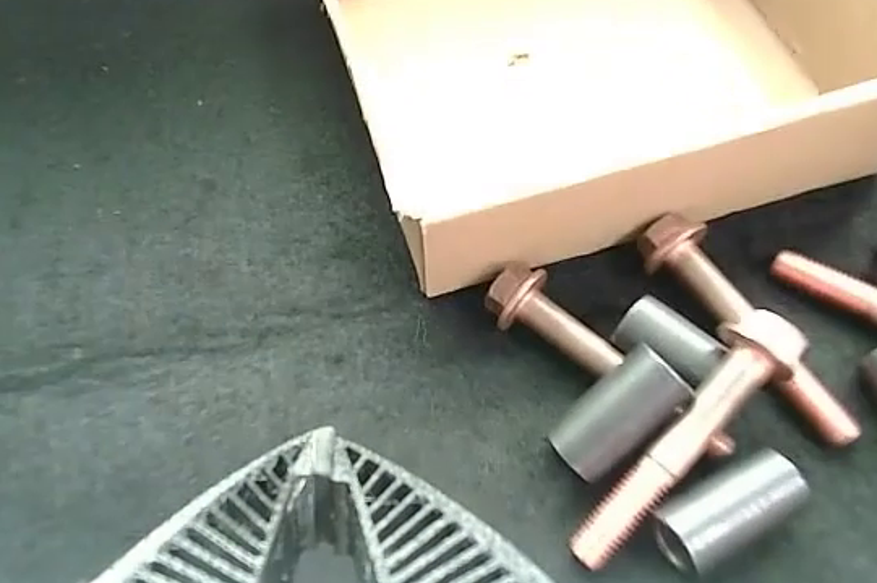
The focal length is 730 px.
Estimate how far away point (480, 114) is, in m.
0.265
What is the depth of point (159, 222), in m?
0.257
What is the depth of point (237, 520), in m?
0.106
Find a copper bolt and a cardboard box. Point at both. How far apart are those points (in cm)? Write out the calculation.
Copper bolt: at (769, 345), depth ≈ 20.1 cm
Cardboard box: at (556, 96), depth ≈ 26.6 cm
Gap in the image plane ≈ 9.8 cm
Depth gap = 26.6 - 20.1 = 6.5 cm
Total distance = sqrt(gap in the image plane^2 + depth gap^2) = sqrt(9.8^2 + 6.5^2) = 11.8 cm
